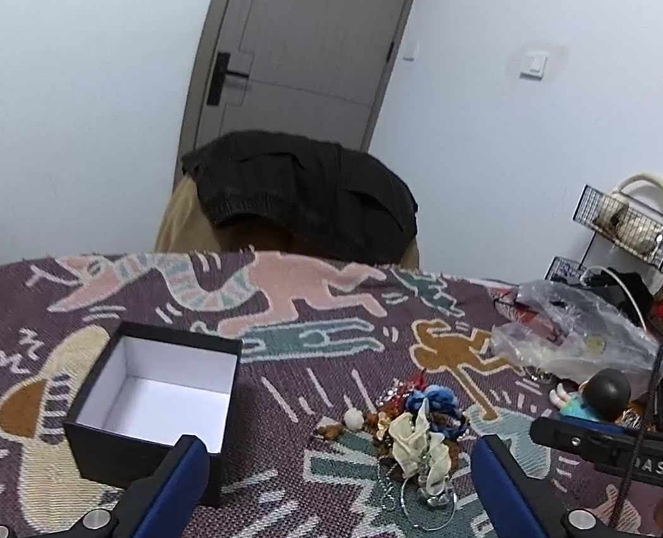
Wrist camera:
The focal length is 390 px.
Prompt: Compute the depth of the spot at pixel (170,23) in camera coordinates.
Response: about 123.8cm

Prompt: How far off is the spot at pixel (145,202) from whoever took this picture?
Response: about 155.0cm

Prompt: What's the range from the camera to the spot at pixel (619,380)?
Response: about 34.9cm

